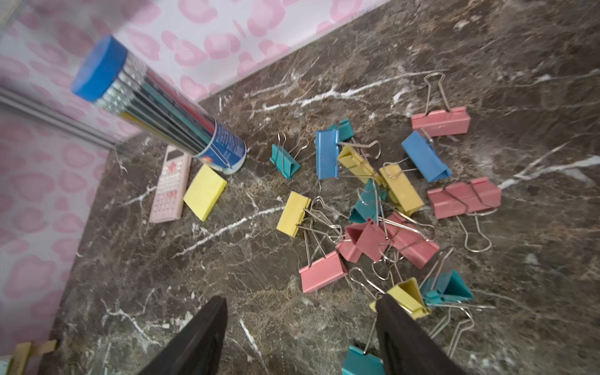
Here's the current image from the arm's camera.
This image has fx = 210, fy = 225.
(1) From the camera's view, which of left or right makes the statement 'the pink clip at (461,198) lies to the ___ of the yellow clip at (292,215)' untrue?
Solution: Left.
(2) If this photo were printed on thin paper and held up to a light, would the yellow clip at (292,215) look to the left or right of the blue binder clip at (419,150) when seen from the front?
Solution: Left.
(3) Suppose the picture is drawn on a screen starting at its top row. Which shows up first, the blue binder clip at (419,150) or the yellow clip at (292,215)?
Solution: The blue binder clip.
